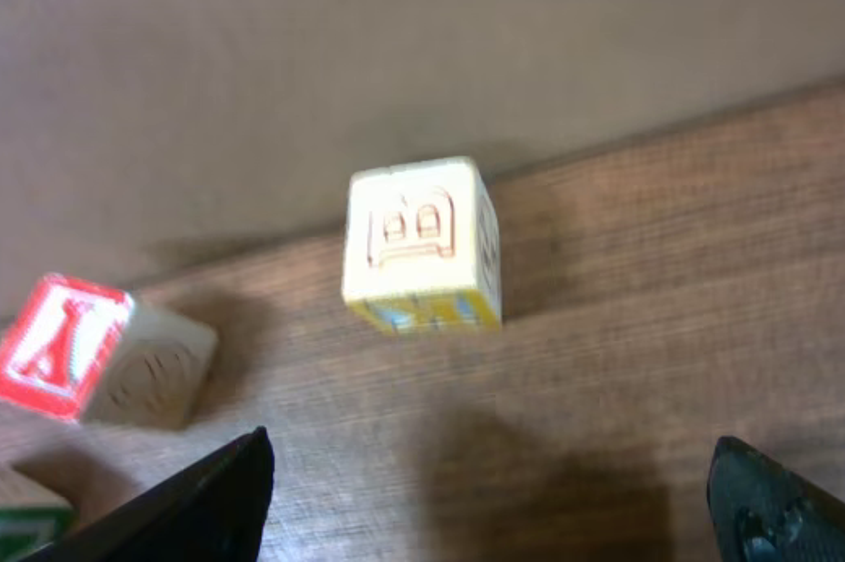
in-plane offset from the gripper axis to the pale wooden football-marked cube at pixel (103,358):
Left: 0.09 metres; up: 0.00 metres
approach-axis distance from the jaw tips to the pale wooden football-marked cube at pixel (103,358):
0.03 metres
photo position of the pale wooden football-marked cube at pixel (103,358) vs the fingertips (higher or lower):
Higher
